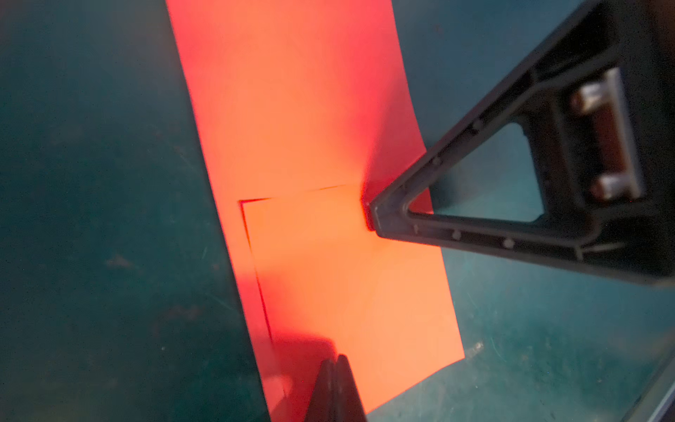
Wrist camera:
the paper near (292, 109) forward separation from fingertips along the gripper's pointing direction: 0.042 m
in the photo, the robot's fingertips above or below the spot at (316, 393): above
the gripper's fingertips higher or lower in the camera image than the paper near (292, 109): lower
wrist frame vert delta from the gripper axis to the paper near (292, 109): 0.083 m up
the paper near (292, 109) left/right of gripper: left
